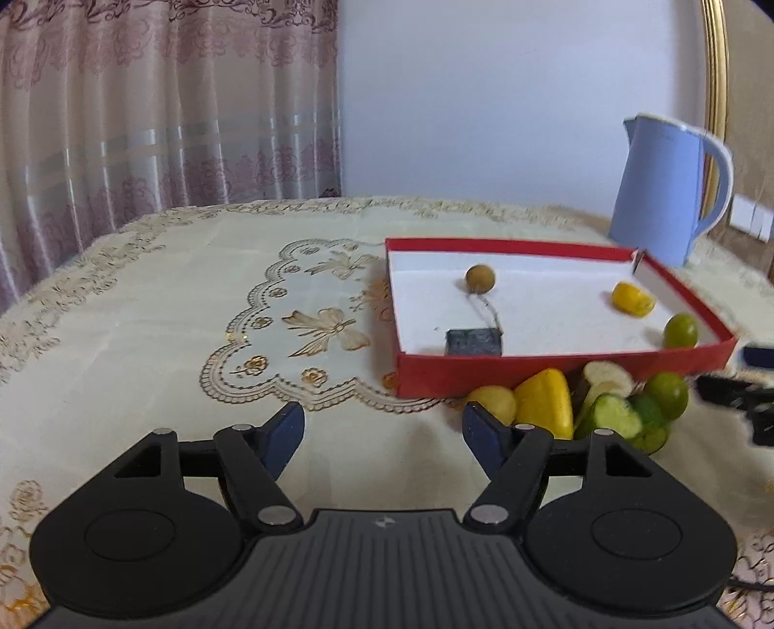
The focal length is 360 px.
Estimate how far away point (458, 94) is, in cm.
102.7
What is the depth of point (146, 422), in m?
0.18
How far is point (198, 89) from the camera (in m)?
0.71
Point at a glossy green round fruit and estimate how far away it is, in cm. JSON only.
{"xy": [670, 395], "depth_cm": 17.4}
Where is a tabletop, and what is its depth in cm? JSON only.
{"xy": [145, 339], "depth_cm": 25.7}
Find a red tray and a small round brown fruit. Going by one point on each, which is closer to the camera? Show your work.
Red tray: pixel (516, 365), depth ≈ 19.5 cm
Small round brown fruit: pixel (480, 278), depth ≈ 31.0 cm
Comparison: 19.5 < 31.0
Closer: red tray
